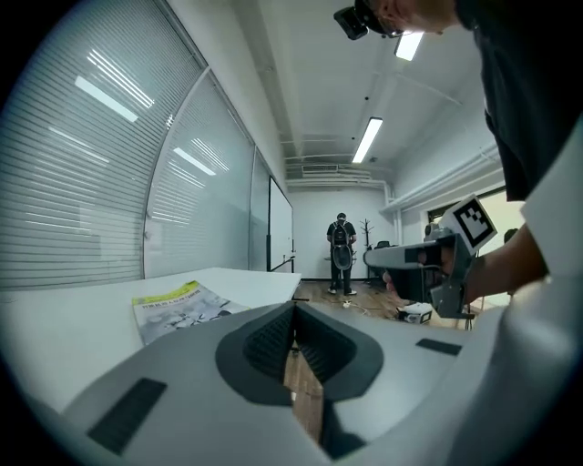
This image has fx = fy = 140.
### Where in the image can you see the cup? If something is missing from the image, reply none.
none

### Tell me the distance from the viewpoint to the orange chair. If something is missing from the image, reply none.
none

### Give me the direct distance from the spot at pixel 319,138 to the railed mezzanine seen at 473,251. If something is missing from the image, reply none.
none

### Camera distance of the spot at pixel 304,222?
Maybe 3.46 m.

### Locate a book and estimate the distance from the camera (m). If something is missing from the image, reply none.
181,308, 0.21 m

